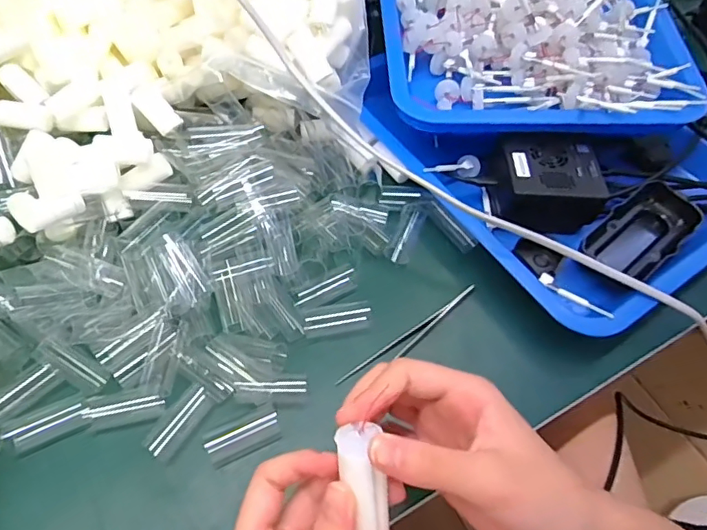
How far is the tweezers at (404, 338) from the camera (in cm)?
38.6
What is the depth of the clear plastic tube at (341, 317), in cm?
38.8
